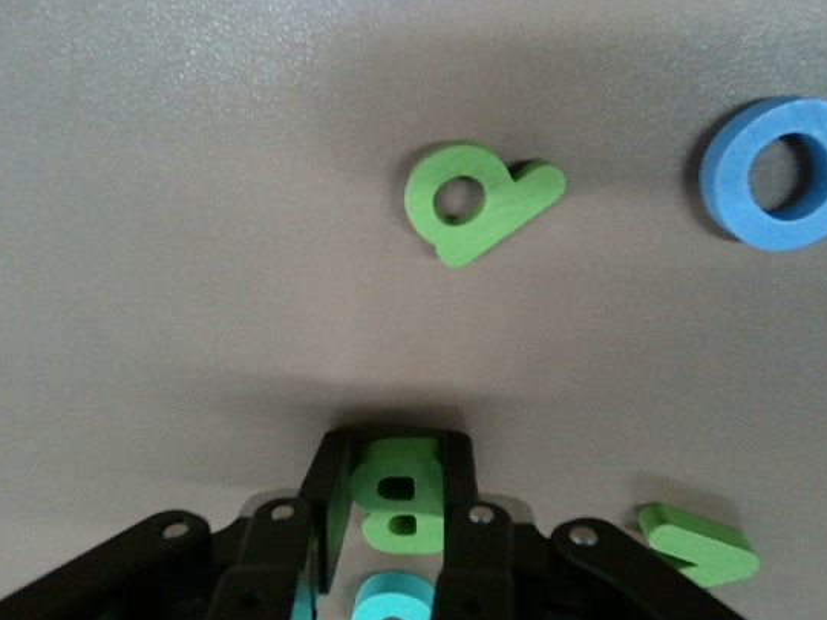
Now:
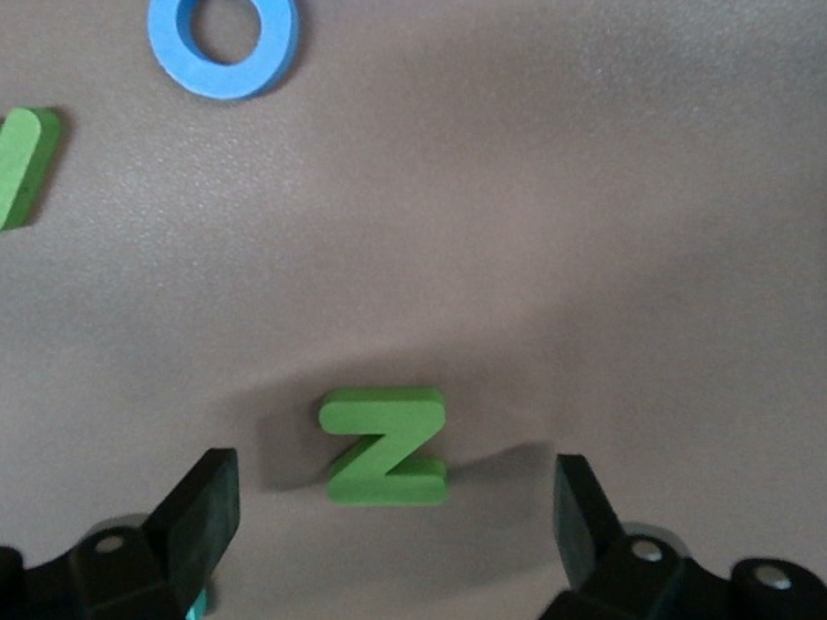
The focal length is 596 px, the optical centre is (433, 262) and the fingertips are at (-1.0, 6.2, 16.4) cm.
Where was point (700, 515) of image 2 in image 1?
out of view
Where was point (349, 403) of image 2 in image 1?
[682, 530]
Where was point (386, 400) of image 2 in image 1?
[715, 538]
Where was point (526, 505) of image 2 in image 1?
out of view
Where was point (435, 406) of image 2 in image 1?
[753, 558]
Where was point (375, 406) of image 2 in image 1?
[705, 541]
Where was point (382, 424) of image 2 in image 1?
[698, 556]
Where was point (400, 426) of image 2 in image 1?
[713, 563]
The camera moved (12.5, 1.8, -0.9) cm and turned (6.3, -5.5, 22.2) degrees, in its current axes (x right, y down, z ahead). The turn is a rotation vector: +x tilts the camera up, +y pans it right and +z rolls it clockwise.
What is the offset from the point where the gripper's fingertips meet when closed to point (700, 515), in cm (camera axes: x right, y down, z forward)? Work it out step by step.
Same point in image 1: out of view, so can't triangulate
Depth ≈ 15.9 cm
Right of the camera = (x − centre x) × depth ÷ focal length = (700 − 433) × 15.9 ÷ 596 = 7.1 cm
Down from the camera = (y − centre y) × depth ÷ focal length = (515 − 262) × 15.9 ÷ 596 = 6.7 cm
Offset = (right, down, depth) − fingertips = (7.1, 6.7, 15.9) − (-1.0, 6.2, 16.4) = (8.1, 0.5, -0.5) cm
If I closed now, would that point be between the fingertips? no
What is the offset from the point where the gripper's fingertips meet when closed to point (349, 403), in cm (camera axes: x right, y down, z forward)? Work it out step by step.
Same point in image 1: (682, 530)
Lens distortion: small
With the camera's turn undone = (682, 530) rotated by (-6.3, 5.5, -22.2) degrees = (873, 488)
Shift in x = 873 − 349 = 524 px
Pixels from centre = 873 − 433 = 440 px
Depth = (focal length × move right − pixels from centre × move ahead) ÷ shift = (596 × 12.5 − 440 × (-0.9)) ÷ 524 = (7450 − (-396)) ÷ 524 = 7846 ÷ 524 = 15.0 cm
Right of the camera = (x − centre x) × depth ÷ focal length = (349 − 433) × 15.0 ÷ 596 = -2.1 cm
Down from the camera = (y − centre y) × depth ÷ focal length = (403 − 262) × 15.0 ÷ 596 = 3.5 cm
Offset = (right, down, depth) − fingertips = (-2.1, 3.5, 15.0) − (-1.0, 6.2, 16.4) = (-1.1, -2.7, -1.4) cm
If I closed now, would that point be between the fingertips? no
